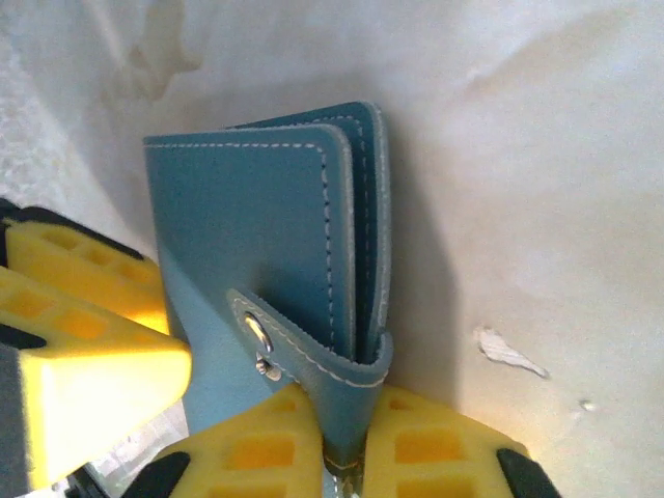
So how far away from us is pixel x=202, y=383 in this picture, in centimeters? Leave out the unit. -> 12.2
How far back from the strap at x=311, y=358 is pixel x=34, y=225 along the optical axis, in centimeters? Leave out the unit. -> 5.4
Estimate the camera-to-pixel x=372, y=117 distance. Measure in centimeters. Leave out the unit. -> 7.0
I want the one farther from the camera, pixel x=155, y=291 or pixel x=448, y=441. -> pixel x=155, y=291
